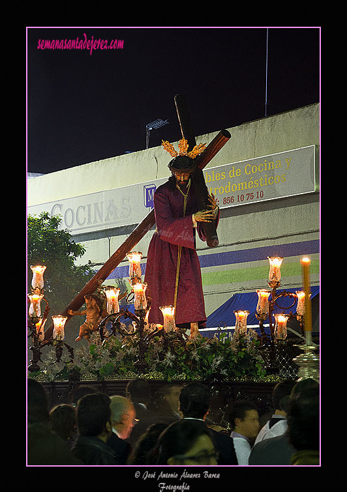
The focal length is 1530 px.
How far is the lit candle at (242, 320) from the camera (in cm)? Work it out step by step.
Edge pixels: (241, 310), (241, 334)
Physical span ~ 28.3 cm
Apparent span = 334 - 310 = 24 px
Depth = focal length * physical span / apparent span = 1530 * 28.3 / 24 = 1804.1 cm
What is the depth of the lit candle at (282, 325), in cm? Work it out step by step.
Edge pixels: (281, 313), (281, 340)
Physical span ~ 30.1 cm
Apparent span = 340 - 313 = 27 px
Depth = focal length * physical span / apparent span = 1530 * 30.1 / 27 = 1705.7 cm
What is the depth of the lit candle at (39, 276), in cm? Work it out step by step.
Edge pixels: (38, 265), (37, 290)
Physical span ~ 29.3 cm
Apparent span = sqrt((38 - 37)**2 + (290 - 265)**2) = 25 px
Depth = focal length * physical span / apparent span = 1530 * 29.3 / 25 = 1793.2 cm
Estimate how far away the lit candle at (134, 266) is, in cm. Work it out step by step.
Edge pixels: (134, 251), (133, 278)
Physical span ~ 29.6 cm
Apparent span = sqrt((134 - 133)**2 + (278 - 251)**2) = 27 px
Depth = focal length * physical span / apparent span = 1530 * 29.6 / 27 = 1677.3 cm
